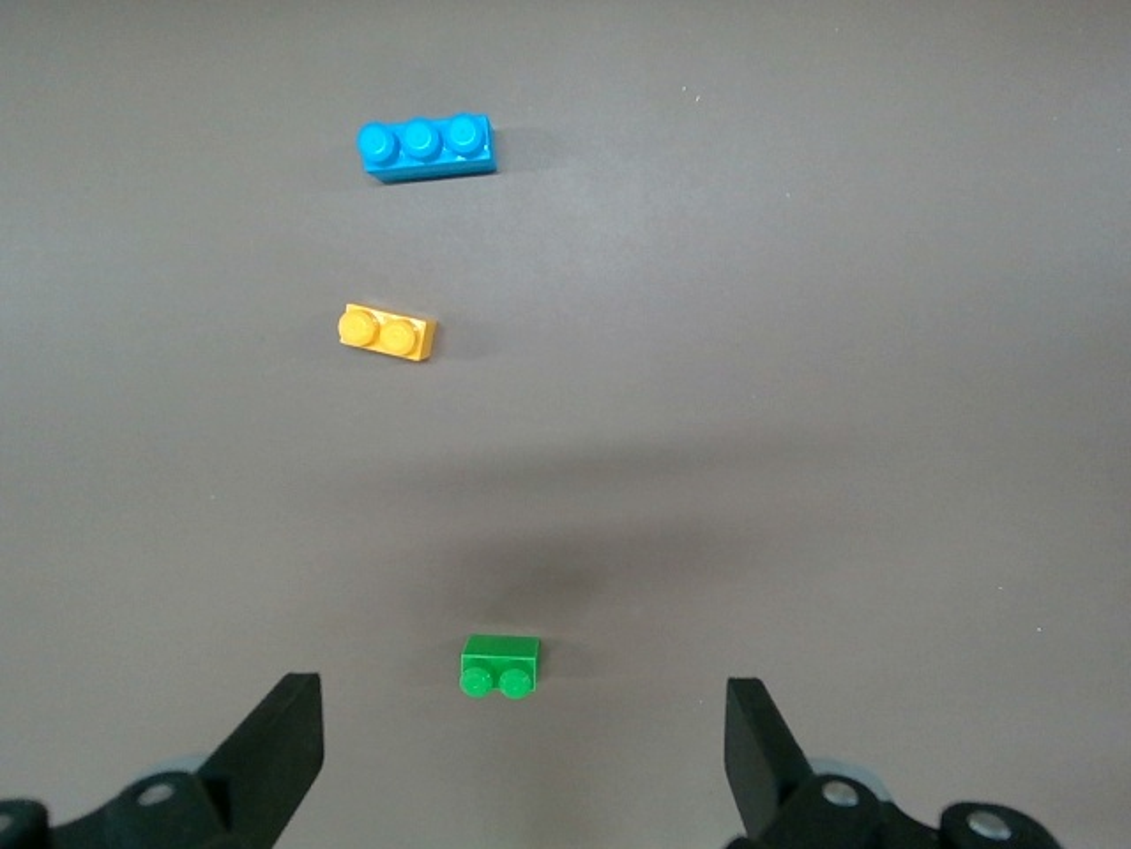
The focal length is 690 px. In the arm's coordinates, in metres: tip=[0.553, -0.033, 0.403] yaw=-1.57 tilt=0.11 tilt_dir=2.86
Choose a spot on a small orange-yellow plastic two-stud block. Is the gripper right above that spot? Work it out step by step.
Small orange-yellow plastic two-stud block: pixel (394, 335)
Where the gripper would land: (574, 410)
Offset right in the image ≈ -0.131 m
Offset up in the image ≈ 0.066 m
Image right, in the arm's axes = (cos(yaw), sin(yaw)) = (cos(-1.57), sin(-1.57)) = (0.001, -1.000)
Image up, in the arm's axes = (-sin(yaw), cos(yaw)) = (1.000, 0.001)
Move = offset right · image right + offset up · image up = -0.131 · (0.001, -1.000) + 0.066 · (1.000, 0.001) = (0.066, 0.131) m
Target = tip + move = (0.553, -0.033) + (0.066, 0.131) = (0.619, 0.098) m
Length of the move = √(0.066² + 0.131²) = 0.147 m
Lined up (within 0.02 m)? 0.147 ≥ 0.02, so no
